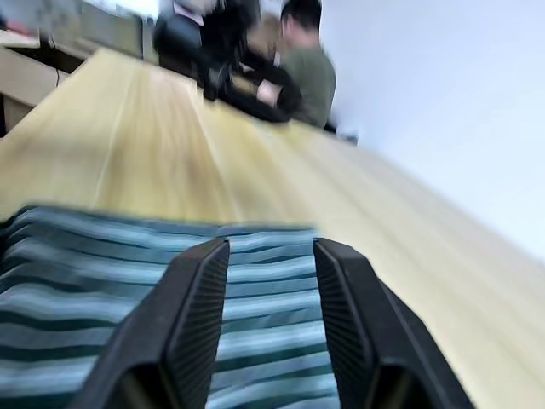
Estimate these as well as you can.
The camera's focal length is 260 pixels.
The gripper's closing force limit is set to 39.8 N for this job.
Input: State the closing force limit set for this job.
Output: 39.8 N
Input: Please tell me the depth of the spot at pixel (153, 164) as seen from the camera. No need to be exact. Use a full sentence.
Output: Relative to the camera, the spot at pixel (153, 164) sits at a depth of 13 in.
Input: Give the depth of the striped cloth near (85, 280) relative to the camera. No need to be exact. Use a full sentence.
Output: The striped cloth near (85, 280) is at a depth of 6 in.
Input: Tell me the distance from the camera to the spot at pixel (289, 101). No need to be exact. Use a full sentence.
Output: The camera sees the spot at pixel (289, 101) at a depth of 11 in.
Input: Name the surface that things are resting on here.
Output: They are resting on a light-coloured wooden tabletop.
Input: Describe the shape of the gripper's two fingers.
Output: They are long, angular wedges that narrow toward their tips.
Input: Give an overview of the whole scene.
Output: Two dark gripper fingers reach toward a green and pale striped cloth lying on a light wooden table. In the blurry background, people and some dark equipment are at the far end of the table, next to a plain white wall.
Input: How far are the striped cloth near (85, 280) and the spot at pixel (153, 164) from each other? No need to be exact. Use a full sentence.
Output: Measured point to point, the striped cloth near (85, 280) and the spot at pixel (153, 164) are 8 in apart.
